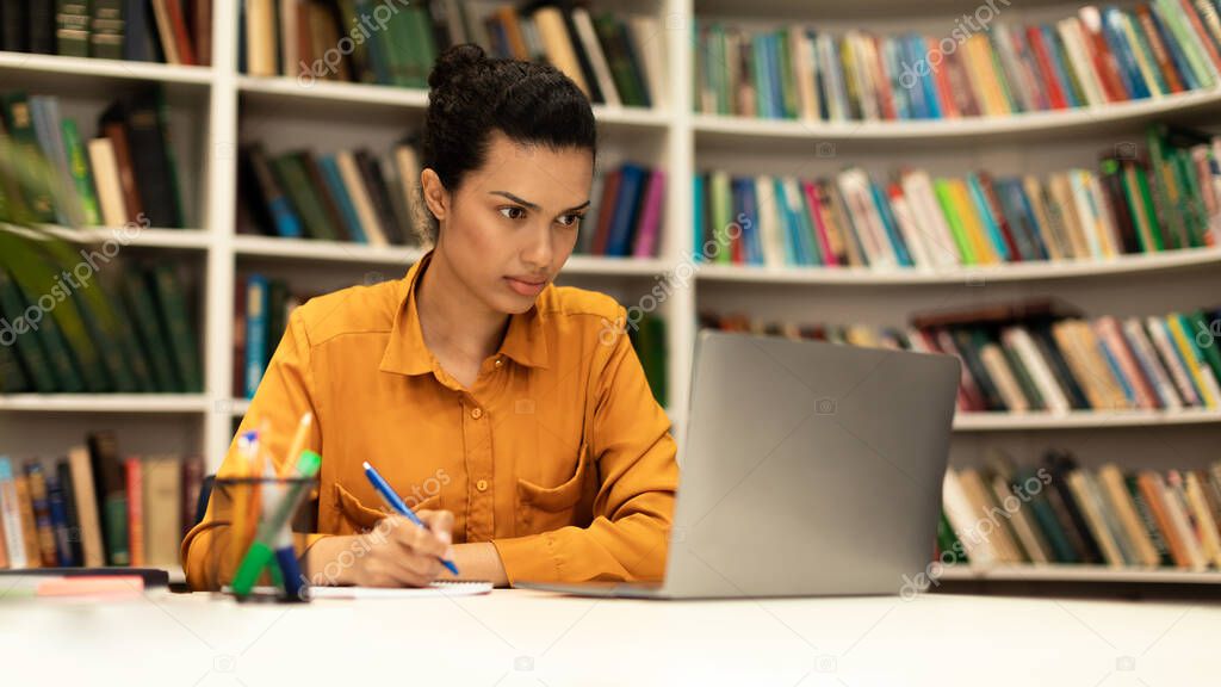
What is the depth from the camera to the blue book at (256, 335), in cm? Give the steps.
Opposite edges: (256, 274), (253, 395)
Actual size across the line of sight ≈ 26.8 cm
Apparent size = √((256 − 253)² + (395 − 274)²) = 121 px
Focal length ≈ 1180 px
Distance from the camera = focal length × actual size / apparent size = 1180 × 26.8 / 121 = 261.4 cm
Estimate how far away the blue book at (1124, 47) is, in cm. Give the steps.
Opposite edges: (1107, 8), (1140, 98)
Actual size across the line of sight ≈ 22.8 cm
Apparent size = √((1140 − 1107)² + (98 − 8)²) = 96 px
Distance from the camera = focal length × actual size / apparent size = 1180 × 22.8 / 96 = 280.2 cm
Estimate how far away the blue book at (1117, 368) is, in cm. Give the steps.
Opposite edges: (1098, 337), (1134, 403)
Actual size across the line of sight ≈ 17.5 cm
Apparent size = √((1134 − 1098)² + (403 − 337)²) = 75 px
Distance from the camera = focal length × actual size / apparent size = 1180 × 17.5 / 75 = 275.3 cm
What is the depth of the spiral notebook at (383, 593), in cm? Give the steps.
Opposite edges: (310, 592), (494, 588)
Actual size across the line of sight ≈ 16.7 cm
Apparent size = √((494 − 310)² + (592 − 588)²) = 184 px
Distance from the camera = focal length × actual size / apparent size = 1180 × 16.7 / 184 = 107.1 cm
